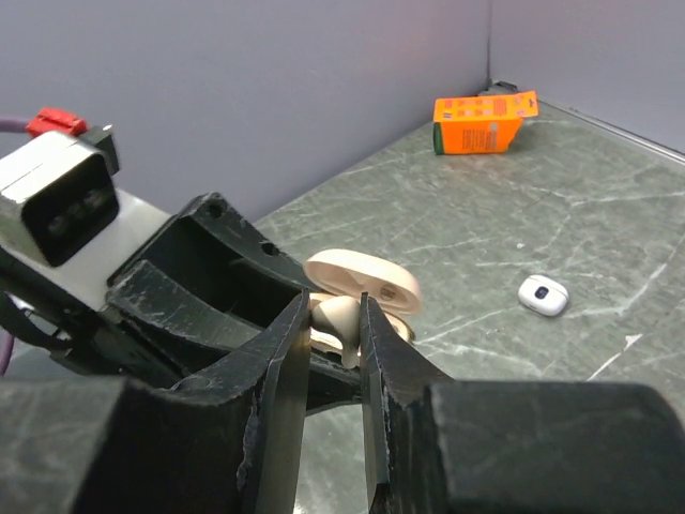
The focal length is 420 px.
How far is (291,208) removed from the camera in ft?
2.413

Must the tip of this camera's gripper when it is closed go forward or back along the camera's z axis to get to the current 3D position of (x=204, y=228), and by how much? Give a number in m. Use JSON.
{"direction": "forward", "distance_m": 0.050}

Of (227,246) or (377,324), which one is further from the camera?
(227,246)

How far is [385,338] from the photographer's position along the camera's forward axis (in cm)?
10.4

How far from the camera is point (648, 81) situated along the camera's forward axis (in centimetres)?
63.3

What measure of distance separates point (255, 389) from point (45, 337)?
28.1cm

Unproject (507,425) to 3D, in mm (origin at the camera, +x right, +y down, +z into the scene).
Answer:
(12, 13, 31)

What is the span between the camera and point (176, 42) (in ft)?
1.761

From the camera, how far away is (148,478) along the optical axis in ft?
0.138

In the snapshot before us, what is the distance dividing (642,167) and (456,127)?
28.6 cm

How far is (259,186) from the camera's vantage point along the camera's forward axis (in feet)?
2.403

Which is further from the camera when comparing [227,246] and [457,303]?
[457,303]

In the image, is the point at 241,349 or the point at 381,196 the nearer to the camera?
the point at 241,349

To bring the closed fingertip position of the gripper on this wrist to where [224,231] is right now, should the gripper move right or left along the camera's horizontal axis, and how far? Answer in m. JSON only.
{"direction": "left", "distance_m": 0.056}

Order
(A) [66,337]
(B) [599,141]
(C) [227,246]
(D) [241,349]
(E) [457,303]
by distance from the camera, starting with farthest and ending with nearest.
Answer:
(B) [599,141]
(E) [457,303]
(A) [66,337]
(C) [227,246]
(D) [241,349]

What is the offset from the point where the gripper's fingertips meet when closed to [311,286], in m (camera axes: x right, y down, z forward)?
(-0.013, -0.003, 0.053)

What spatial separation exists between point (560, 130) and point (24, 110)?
78.5 cm

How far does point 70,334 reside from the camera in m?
0.257

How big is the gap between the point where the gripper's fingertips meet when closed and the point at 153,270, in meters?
0.085

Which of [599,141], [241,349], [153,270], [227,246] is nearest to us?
[241,349]

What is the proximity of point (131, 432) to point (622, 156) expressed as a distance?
77.9cm

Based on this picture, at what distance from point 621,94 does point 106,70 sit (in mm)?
759

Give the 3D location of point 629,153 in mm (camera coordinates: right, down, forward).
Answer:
(440, -159, 656)

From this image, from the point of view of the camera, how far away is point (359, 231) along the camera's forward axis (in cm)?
66.4

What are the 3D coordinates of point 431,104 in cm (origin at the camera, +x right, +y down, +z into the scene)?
(16.4, -30.2, 84.5)

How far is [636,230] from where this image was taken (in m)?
0.562

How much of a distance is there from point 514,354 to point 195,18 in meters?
0.572
